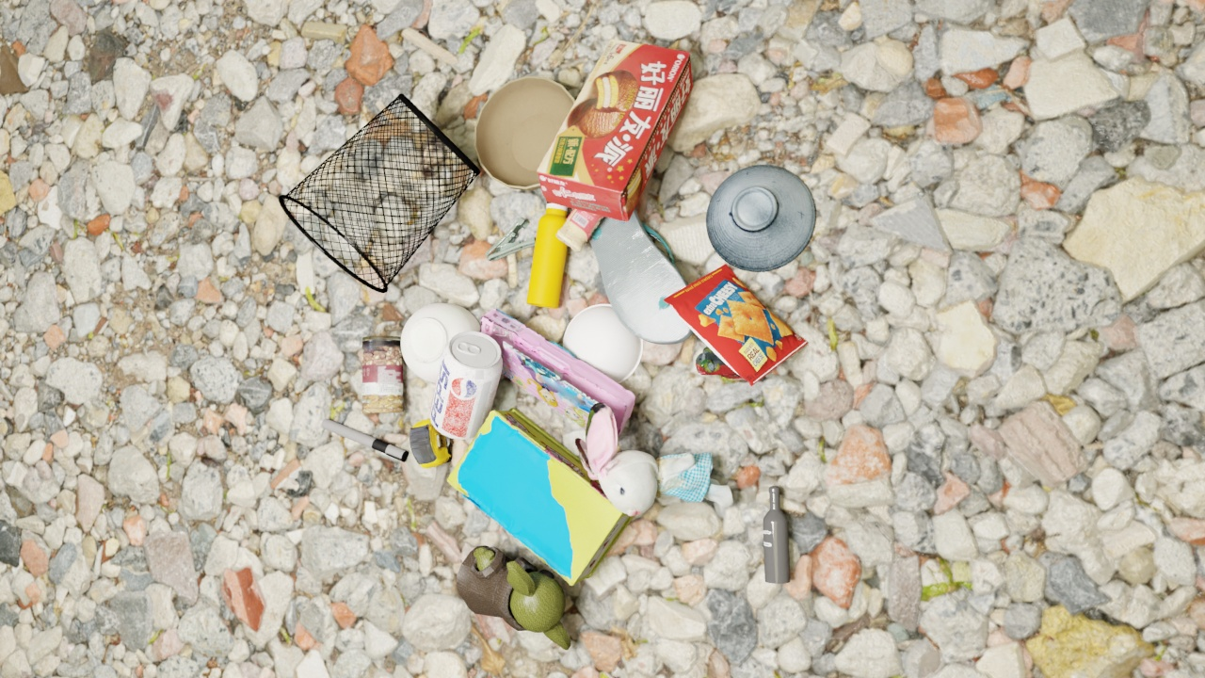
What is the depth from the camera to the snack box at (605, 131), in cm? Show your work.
Edge pixels: (654, 45), (575, 208)
Physical size parallel to the image plane ≈ 22.6 cm
Size in pixels = √((654 − 575)² + (208 − 45)²) = 181 px
Focal length ≈ 860 px
Depth = focal length × physical size / size in pixels = 860 × 22.6 / 181 = 107.4 cm
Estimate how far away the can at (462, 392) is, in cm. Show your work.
Edge pixels: (478, 331), (453, 439)
Physical size parallel to the image plane ≈ 14.3 cm
Size in pixels = √((478 − 453)² + (439 − 331)²) = 111 px
Depth = focal length × physical size / size in pixels = 860 × 14.3 / 111 = 110.8 cm
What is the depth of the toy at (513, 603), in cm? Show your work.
Edge pixels: (458, 571), (563, 613)
Physical size parallel to the image plane ≈ 14.2 cm
Size in pixels = √((563 − 458)² + (613 − 571)²) = 113 px
Depth = focal length × physical size / size in pixels = 860 × 14.2 / 113 = 108.1 cm
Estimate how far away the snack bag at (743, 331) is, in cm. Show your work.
Edge pixels: (693, 281), (775, 368)
Physical size parallel to the image plane ≈ 14.3 cm
Size in pixels = √((775 − 693)² + (368 − 281)²) = 120 px
Depth = focal length × physical size / size in pixels = 860 × 14.3 / 120 = 102.5 cm
